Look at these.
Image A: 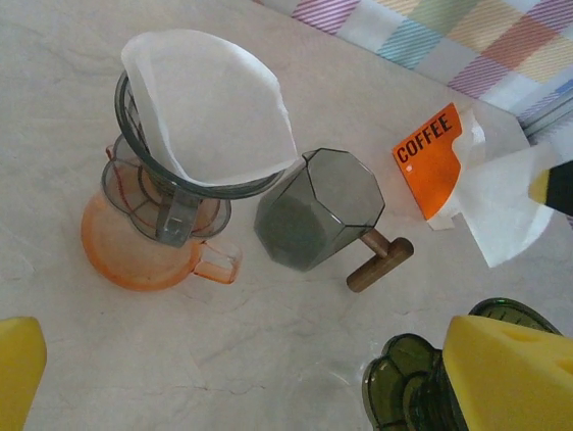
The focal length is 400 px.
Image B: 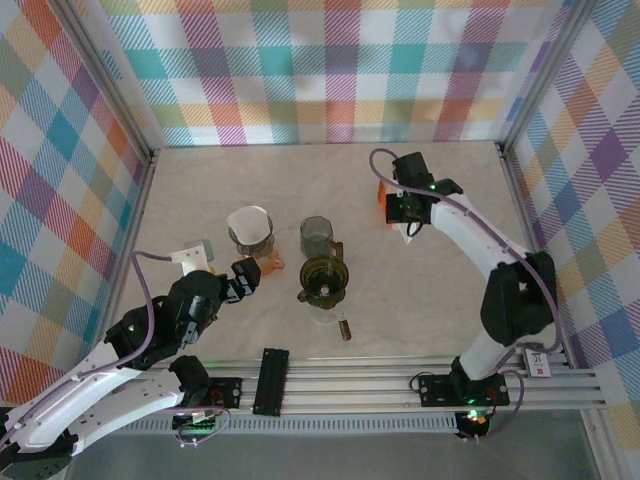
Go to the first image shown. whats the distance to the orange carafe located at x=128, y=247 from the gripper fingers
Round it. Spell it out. ten inches
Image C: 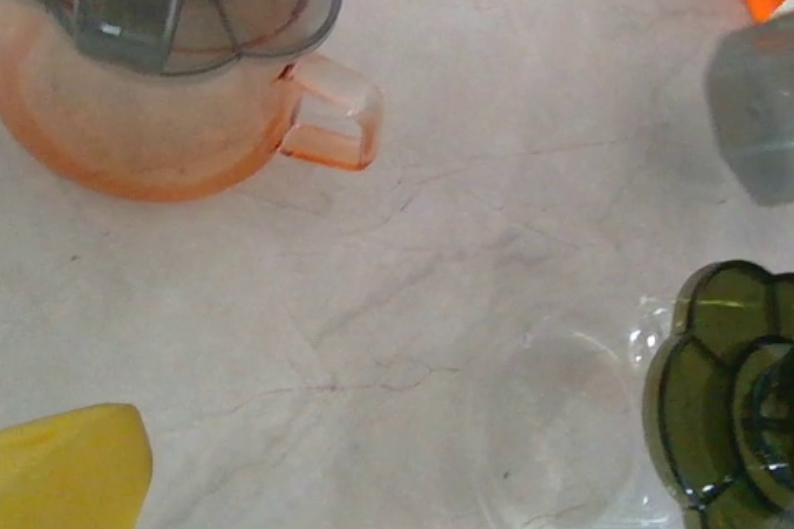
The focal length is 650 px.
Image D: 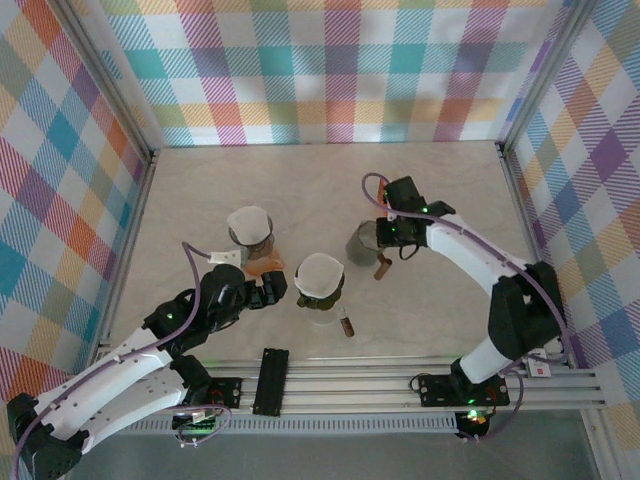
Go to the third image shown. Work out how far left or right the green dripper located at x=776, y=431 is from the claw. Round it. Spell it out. right three inches
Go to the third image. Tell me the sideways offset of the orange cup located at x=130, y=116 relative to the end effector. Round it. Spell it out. left five inches
